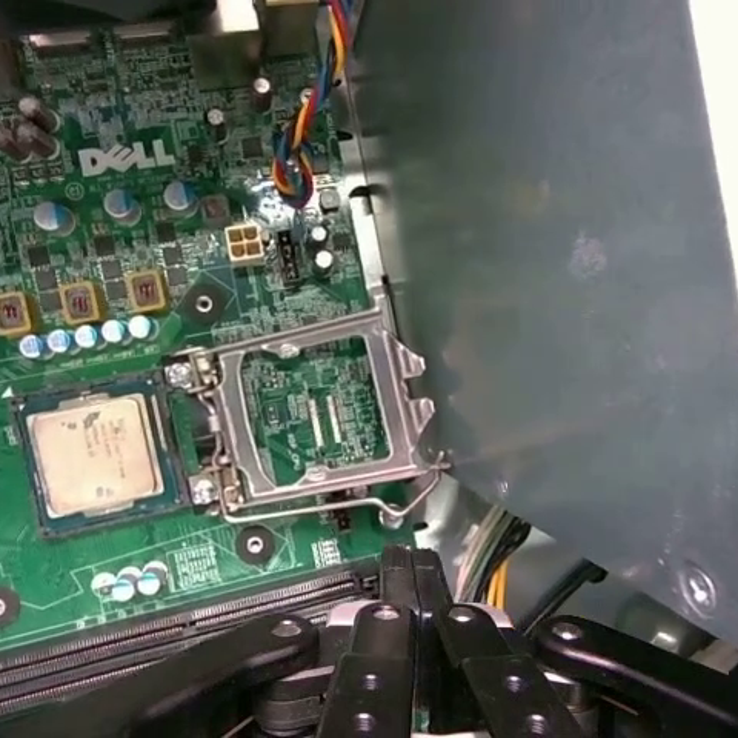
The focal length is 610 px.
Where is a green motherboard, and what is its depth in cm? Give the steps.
Location: (54, 272)
Edge pixels: (56, 50), (152, 612)
Span in the image = √((152 − 56)² + (612 − 50)²) = 570 px
True span ≈ 16.7 cm
Depth = focal length × true span / span in the image = 610 × 16.7 / 570 = 17.9 cm
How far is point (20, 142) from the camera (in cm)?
16.2
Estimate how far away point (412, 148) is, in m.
0.144
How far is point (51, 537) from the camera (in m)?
0.173
